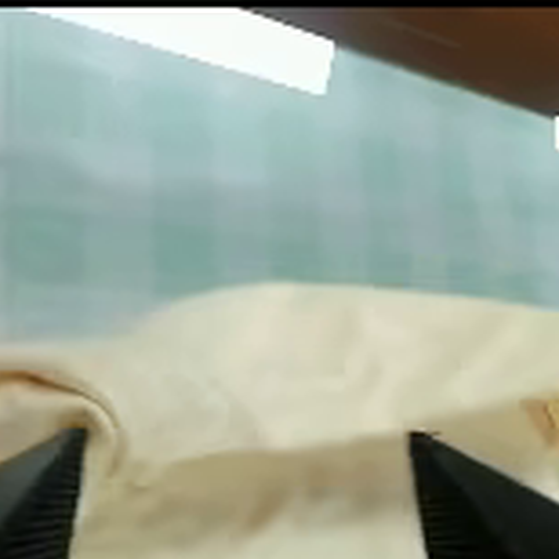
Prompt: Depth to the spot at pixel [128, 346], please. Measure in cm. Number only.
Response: 40.7

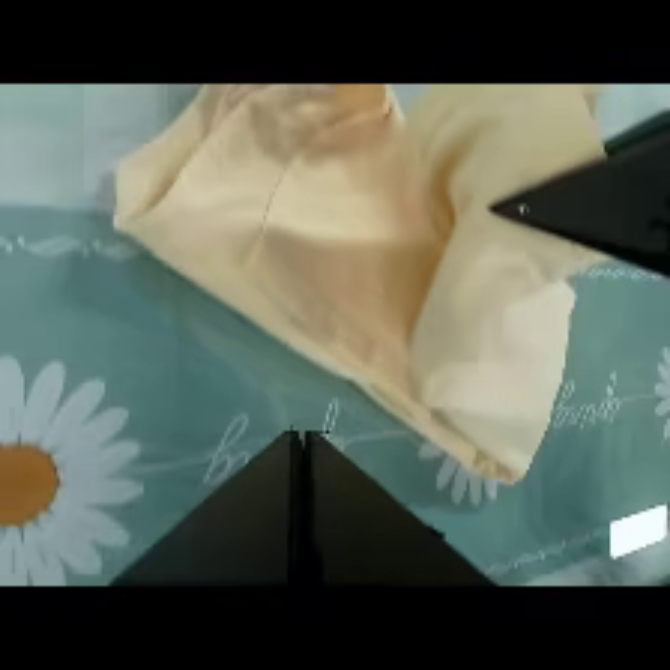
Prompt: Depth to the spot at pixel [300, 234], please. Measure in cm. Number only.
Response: 40.0

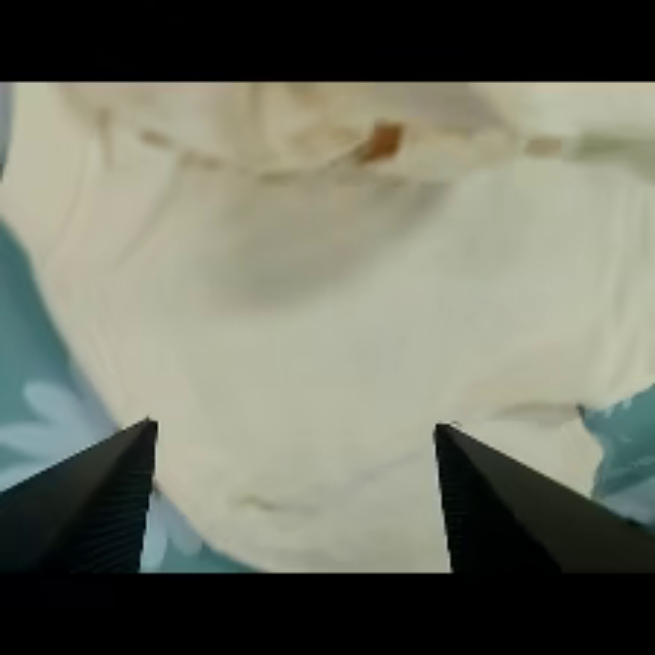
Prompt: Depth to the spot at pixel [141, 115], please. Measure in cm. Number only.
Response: 26.4

